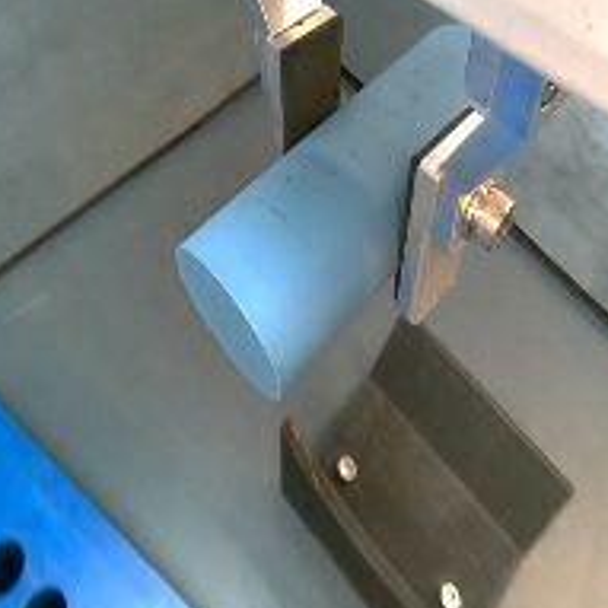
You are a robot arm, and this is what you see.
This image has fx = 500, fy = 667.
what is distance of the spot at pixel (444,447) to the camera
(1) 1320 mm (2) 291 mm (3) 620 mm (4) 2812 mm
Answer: (2)
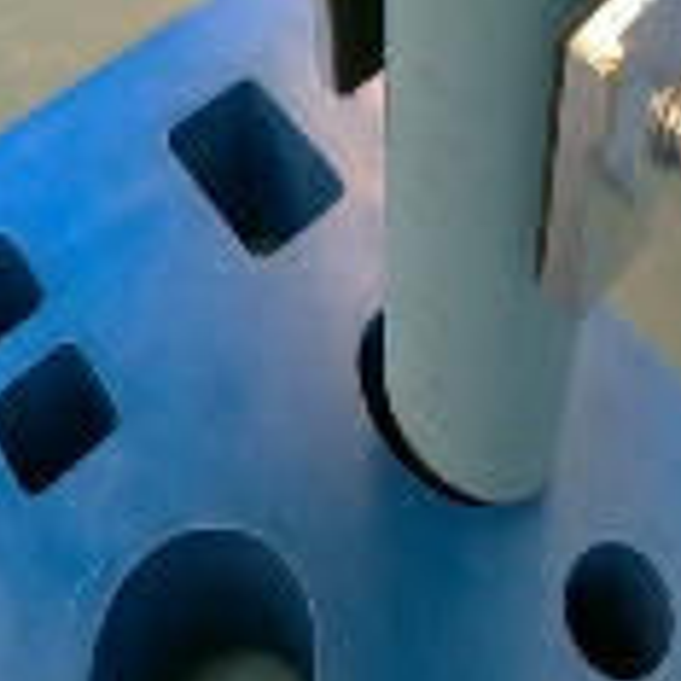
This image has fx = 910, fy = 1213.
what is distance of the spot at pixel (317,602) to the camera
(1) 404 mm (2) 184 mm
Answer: (2)
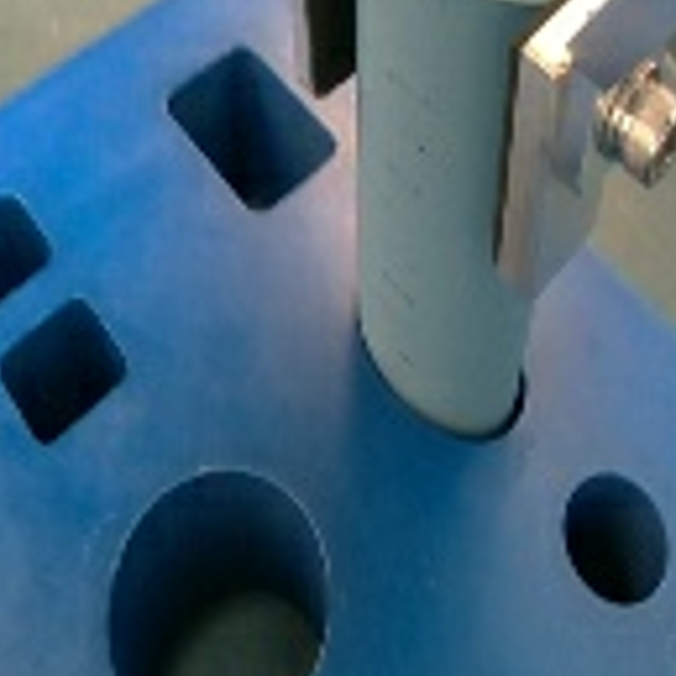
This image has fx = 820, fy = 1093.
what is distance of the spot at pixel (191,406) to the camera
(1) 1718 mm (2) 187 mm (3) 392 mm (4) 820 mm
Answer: (2)
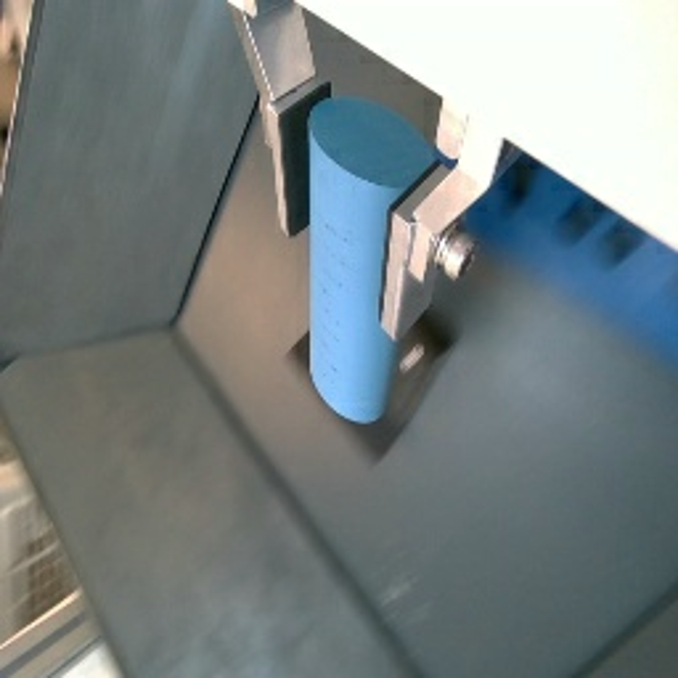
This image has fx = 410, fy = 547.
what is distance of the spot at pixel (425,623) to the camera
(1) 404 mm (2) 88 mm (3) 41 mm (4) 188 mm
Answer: (1)
